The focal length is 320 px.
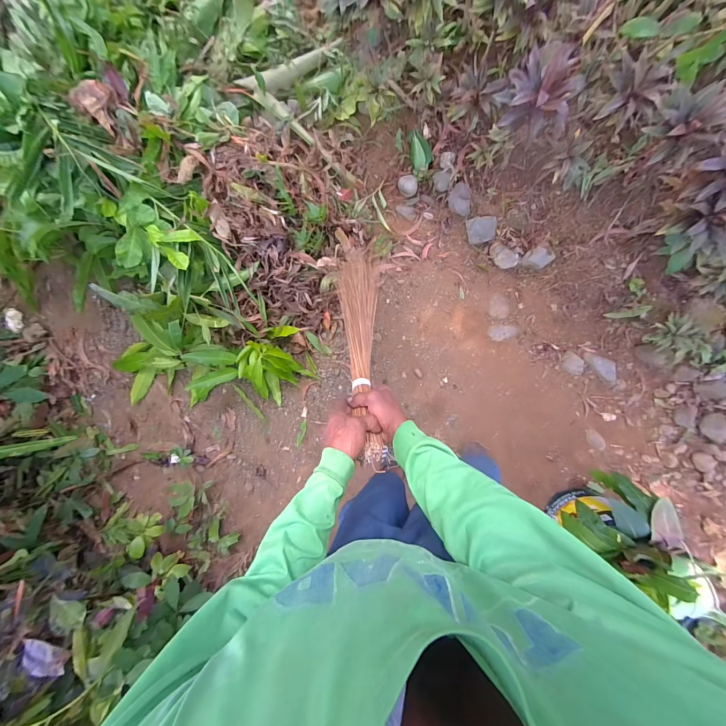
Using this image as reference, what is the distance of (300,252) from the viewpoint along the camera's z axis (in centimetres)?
108.3

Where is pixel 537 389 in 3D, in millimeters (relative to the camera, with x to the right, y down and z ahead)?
(660, 100, 1225)

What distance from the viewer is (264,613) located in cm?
24.1

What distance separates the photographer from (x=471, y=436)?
125.1 centimetres

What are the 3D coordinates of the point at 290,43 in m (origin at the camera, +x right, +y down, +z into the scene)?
(-0.237, -1.052, 1.064)

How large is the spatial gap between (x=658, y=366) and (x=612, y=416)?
0.228m

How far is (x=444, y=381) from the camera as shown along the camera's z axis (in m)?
1.234

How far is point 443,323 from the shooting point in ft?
4.025

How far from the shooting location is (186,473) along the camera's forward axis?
129.2cm

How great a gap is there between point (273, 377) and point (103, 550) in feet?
3.466

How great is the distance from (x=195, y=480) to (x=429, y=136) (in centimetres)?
154.9

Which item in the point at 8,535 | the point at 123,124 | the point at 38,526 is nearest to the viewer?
the point at 123,124

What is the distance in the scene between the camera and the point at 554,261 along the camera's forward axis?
3.727ft

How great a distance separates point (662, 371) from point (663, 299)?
25.8 cm

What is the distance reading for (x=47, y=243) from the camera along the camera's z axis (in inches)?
45.49

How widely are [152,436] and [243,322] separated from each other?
67.9 cm

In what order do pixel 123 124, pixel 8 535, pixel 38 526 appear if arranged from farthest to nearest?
pixel 8 535 > pixel 38 526 > pixel 123 124

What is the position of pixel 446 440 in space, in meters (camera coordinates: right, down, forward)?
(0.326, 0.303, 1.268)

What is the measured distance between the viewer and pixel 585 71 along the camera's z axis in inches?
30.71

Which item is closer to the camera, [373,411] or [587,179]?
[373,411]

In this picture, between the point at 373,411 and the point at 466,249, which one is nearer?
the point at 373,411

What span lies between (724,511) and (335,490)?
5.576ft

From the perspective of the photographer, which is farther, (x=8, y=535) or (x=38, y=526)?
(x=8, y=535)
